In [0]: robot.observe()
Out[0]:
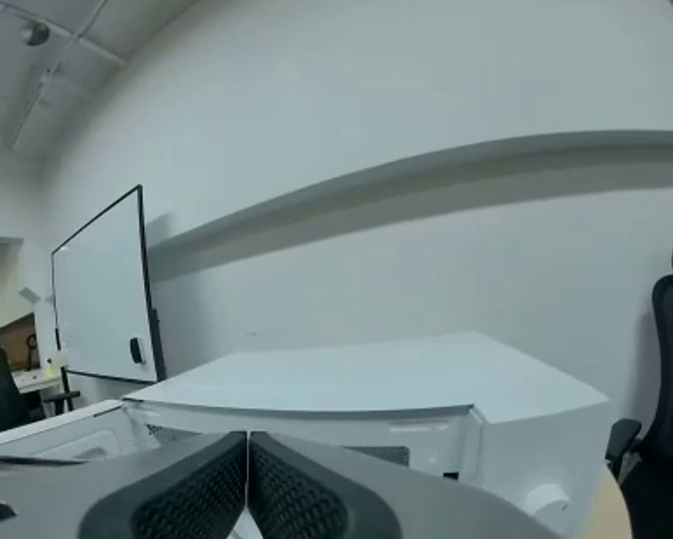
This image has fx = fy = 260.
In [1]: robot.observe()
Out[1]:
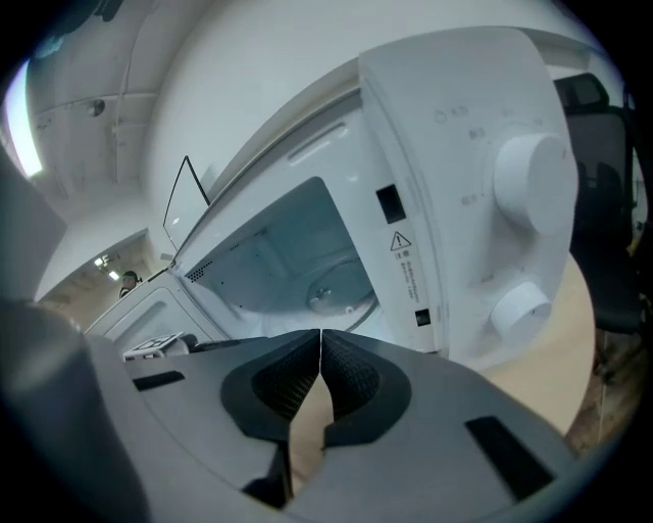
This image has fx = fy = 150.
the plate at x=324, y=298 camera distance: 29.9cm.
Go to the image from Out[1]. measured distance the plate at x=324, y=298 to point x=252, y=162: 25.9cm.
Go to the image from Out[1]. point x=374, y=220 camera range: 9.2cm.
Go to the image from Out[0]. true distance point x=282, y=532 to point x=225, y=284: 114.2cm.
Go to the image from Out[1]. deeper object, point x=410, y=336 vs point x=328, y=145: Point x=410, y=336.
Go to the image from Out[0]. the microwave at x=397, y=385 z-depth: 22.2cm.
